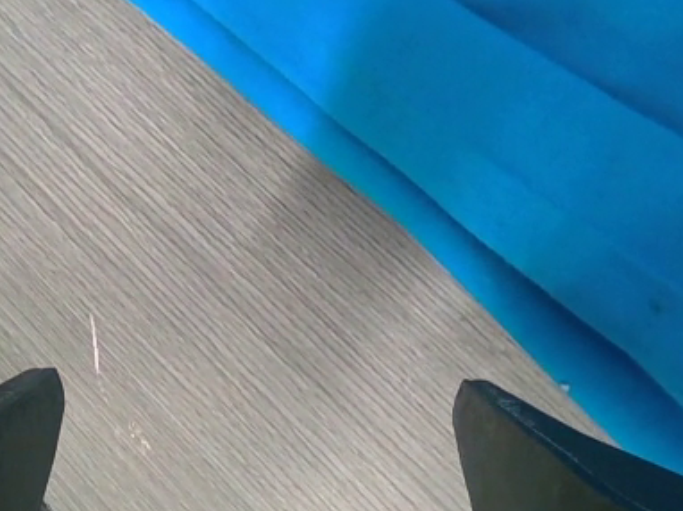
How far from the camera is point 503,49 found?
0.157 metres

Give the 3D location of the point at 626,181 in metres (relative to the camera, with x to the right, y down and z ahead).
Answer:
(0.059, -0.015, 0.153)

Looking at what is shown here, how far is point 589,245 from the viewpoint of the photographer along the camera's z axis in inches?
6.24

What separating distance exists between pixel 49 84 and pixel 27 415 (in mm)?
145

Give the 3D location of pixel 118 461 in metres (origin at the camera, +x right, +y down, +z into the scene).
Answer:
(-0.088, 0.082, 0.266)

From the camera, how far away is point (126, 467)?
264mm

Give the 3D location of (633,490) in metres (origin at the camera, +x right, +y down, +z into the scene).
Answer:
(0.035, 0.029, 0.087)

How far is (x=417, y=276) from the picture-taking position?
0.185 m

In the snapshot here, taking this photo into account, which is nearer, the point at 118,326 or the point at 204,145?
the point at 204,145

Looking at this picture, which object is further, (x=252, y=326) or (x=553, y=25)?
(x=252, y=326)

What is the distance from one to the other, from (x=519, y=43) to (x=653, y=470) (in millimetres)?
95

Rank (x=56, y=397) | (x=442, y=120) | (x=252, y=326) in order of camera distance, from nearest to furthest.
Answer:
(x=56, y=397)
(x=442, y=120)
(x=252, y=326)

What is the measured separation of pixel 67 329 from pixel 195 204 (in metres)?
0.088

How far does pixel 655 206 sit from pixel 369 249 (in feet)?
0.226

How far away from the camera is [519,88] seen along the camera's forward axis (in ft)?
0.516

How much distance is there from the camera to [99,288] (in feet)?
0.805

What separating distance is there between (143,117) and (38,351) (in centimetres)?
11.7

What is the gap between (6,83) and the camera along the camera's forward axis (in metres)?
0.241

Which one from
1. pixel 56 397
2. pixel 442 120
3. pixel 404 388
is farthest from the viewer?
pixel 404 388

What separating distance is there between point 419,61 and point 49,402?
0.110 m

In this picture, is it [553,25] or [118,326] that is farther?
[118,326]

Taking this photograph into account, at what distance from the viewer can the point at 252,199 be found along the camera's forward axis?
203mm

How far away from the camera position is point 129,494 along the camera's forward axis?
26.7cm
